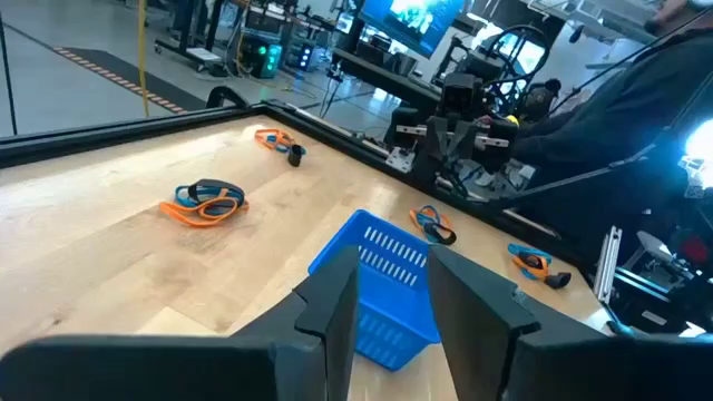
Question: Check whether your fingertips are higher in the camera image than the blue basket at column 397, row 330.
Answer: Yes.

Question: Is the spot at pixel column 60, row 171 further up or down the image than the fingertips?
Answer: In the image, the spot at pixel column 60, row 171 appears further up.

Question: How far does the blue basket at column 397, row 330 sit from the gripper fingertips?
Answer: 17.9cm in a straight line.

